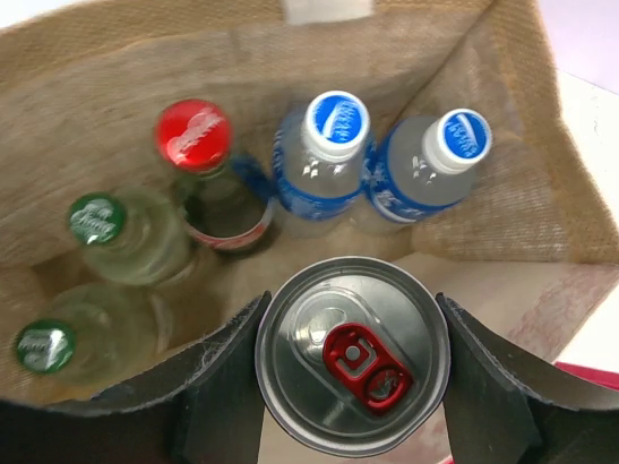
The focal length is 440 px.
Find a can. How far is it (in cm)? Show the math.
Position in the image: (353, 352)
Edge pixels: (352, 257), (352, 456)
Span in pixels = 456 − 257 = 199 px
Physical span ≈ 5.2 cm
Depth = focal length × physical span ÷ span in pixels = 440 × 5.2 ÷ 199 = 11.5 cm
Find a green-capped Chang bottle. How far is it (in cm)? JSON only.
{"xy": [102, 329], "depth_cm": 24.8}
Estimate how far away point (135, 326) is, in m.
0.28
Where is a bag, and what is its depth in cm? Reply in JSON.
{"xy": [529, 252], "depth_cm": 24.0}
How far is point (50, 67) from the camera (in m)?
0.16
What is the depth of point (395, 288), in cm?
12.3
